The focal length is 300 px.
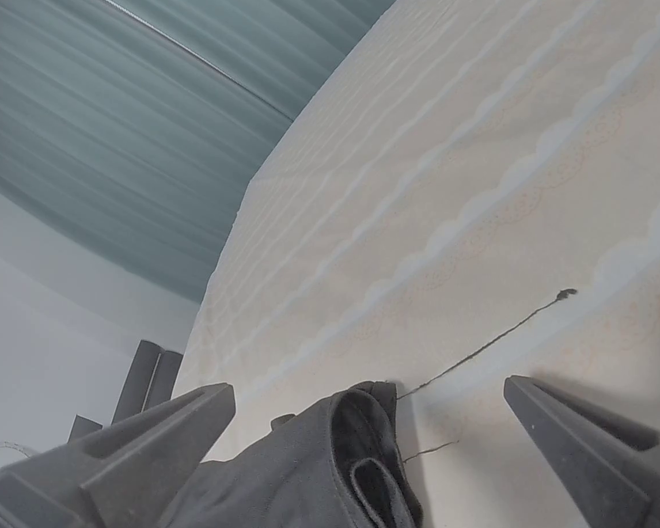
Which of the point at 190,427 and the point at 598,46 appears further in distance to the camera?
the point at 598,46

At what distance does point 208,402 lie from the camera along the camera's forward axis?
0.265 feet

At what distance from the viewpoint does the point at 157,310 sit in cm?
207.3

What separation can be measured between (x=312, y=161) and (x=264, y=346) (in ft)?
1.113

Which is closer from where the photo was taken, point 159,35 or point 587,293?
point 587,293

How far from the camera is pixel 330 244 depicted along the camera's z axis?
289 millimetres

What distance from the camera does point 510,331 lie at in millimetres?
109

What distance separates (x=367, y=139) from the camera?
0.338 meters

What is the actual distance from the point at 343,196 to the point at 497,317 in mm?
231

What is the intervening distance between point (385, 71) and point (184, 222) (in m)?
1.742

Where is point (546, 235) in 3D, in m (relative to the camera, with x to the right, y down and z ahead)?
(0.094, -0.011, 0.110)

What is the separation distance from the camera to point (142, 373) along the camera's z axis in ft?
5.771

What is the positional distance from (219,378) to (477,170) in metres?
0.404

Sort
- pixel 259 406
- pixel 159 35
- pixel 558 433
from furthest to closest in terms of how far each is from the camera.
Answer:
pixel 159 35
pixel 259 406
pixel 558 433

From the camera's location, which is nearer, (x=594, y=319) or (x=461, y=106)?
(x=594, y=319)

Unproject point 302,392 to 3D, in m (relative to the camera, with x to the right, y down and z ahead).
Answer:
(-0.022, 0.097, 0.218)

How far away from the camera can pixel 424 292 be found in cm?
16.1

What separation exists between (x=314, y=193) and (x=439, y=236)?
26.8cm

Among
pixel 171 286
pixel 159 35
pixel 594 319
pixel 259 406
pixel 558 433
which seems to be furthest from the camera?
pixel 171 286

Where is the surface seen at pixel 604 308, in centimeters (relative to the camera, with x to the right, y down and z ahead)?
(9.6, 1.8, 7.9)

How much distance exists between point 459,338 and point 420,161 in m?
0.148

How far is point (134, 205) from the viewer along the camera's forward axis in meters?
1.720

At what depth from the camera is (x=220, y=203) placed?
1745 mm
